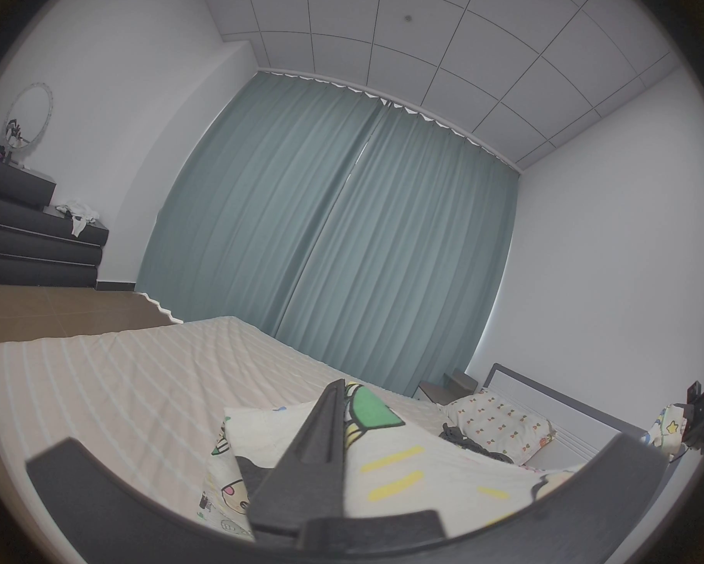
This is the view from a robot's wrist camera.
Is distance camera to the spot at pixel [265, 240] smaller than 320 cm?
yes
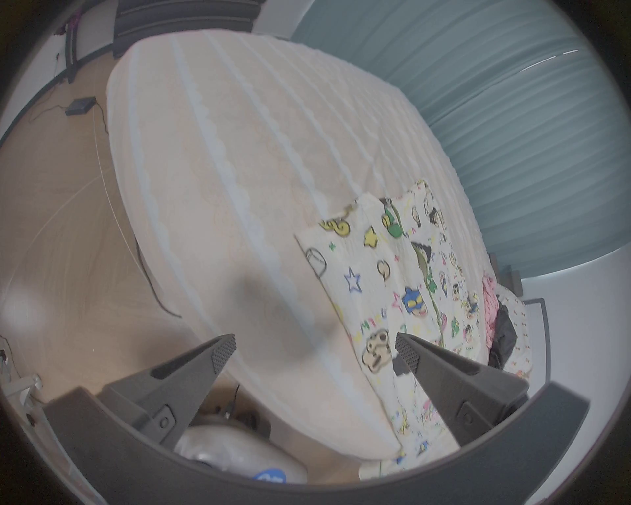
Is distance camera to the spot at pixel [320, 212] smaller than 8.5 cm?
no
